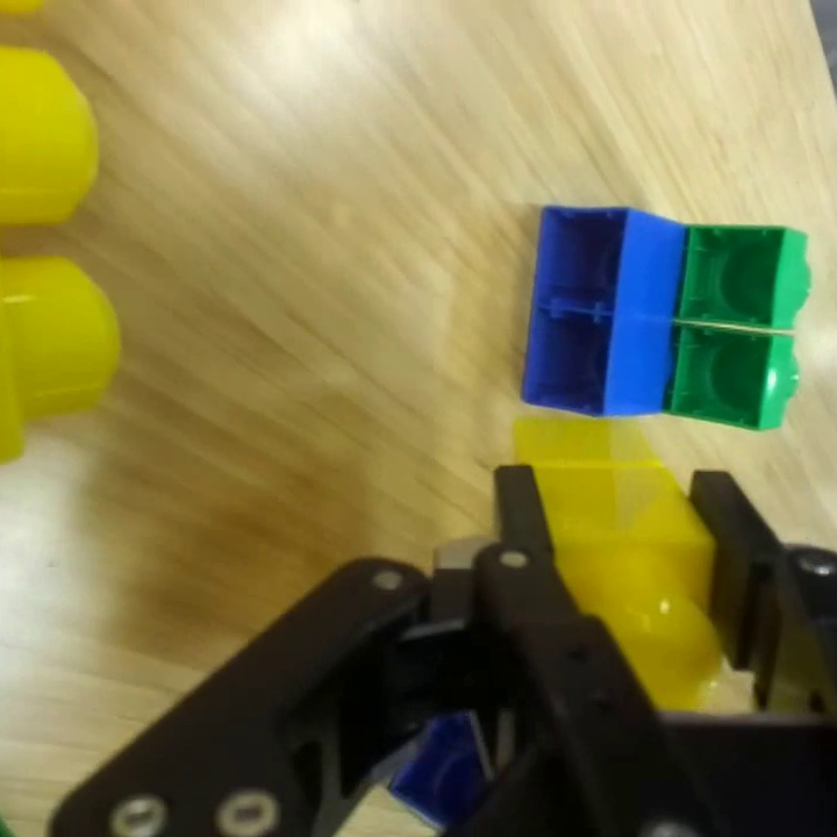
(1) If you average the pixel positions of the green brick located at (746,274) and the blue block located at (607,277), is the result to the right or left of the green brick located at (746,274)?
Solution: Left.
(2) With x set to the green brick located at (746,274)'s center column, would img[:, x:] contain the blue block located at (607,277)'s center?
Solution: No.
